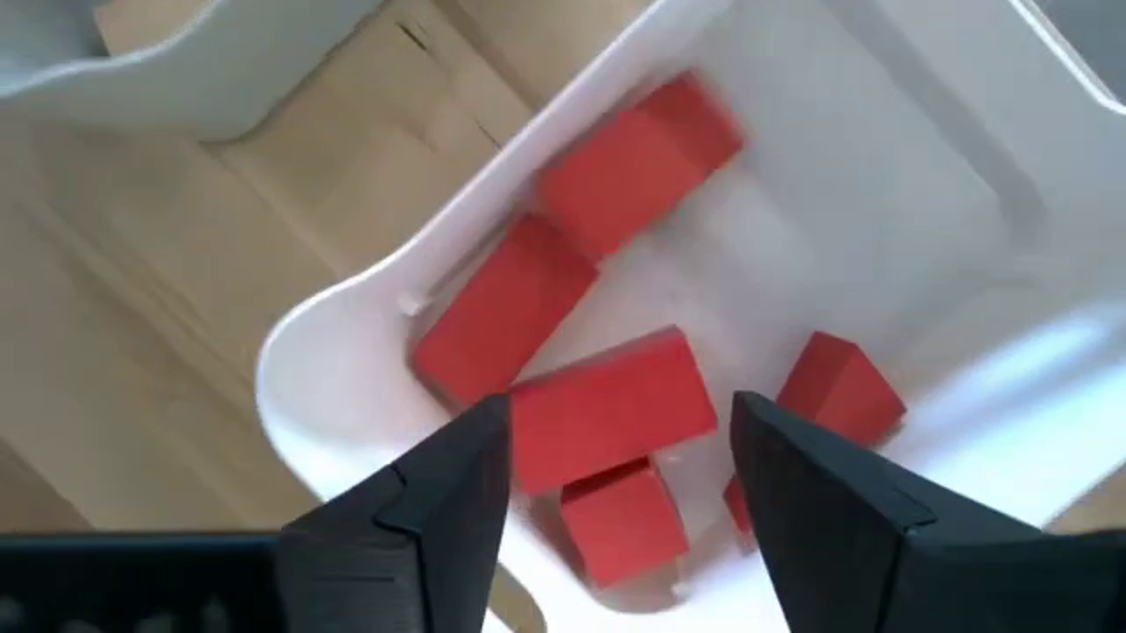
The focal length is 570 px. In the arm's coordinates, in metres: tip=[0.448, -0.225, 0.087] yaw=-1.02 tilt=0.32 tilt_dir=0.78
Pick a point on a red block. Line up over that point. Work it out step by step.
Red block: pixel (530, 283)
Where the gripper would land: (625, 371)
Offset right in the image: about -0.030 m
Offset up in the image: about 0.026 m
Image right, in the arm's axes = (cos(yaw), sin(yaw)) = (cos(-1.02), sin(-1.02)) = (0.523, -0.852)
Image up, in the arm's axes = (-sin(yaw), cos(yaw)) = (0.852, 0.523)
Move = offset right * image right + offset up * image up = -0.030 * (0.523, -0.852) + 0.026 * (0.852, 0.523) = (0.006, 0.039) m
New position = tip + move = (0.448, -0.225) + (0.006, 0.039) = (0.454, -0.186) m
Distance to move = sqrt(0.006^2 + 0.039^2) = 0.039 m
Lined up before the move (within 0.02 m)? 0.039 >= 0.02, so no
